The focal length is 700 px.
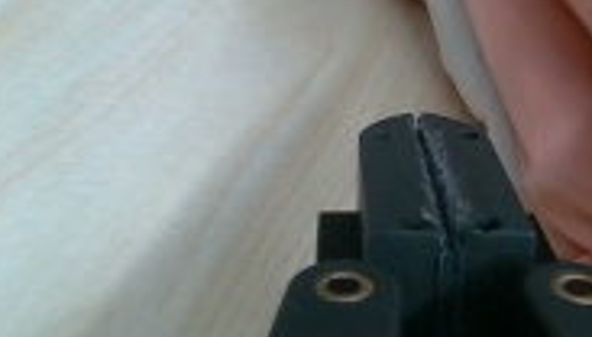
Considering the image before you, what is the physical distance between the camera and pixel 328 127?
15.0 centimetres

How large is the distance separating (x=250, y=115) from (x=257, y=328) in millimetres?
44

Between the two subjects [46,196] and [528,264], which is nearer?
[528,264]

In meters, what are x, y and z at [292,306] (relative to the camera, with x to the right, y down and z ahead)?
(0.000, 0.013, 0.069)

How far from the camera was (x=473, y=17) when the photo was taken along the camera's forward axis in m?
0.13

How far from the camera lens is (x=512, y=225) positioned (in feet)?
0.26

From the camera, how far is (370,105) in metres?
0.15

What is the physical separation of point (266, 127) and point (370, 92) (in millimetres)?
25

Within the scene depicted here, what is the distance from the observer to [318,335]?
6.5cm

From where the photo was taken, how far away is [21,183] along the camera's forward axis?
137mm

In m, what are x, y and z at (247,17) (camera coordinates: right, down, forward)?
(-0.011, -0.034, 0.157)

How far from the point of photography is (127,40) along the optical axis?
0.15 m

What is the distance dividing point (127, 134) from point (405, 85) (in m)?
0.06

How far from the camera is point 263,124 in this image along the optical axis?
14.8 cm

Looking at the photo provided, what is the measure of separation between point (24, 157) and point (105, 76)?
0.074 ft

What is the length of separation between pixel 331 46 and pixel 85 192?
2.39 inches

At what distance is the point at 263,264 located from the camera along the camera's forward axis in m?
0.14

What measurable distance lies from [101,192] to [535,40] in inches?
3.36

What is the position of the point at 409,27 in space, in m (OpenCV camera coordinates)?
(0.027, -0.033, 0.163)
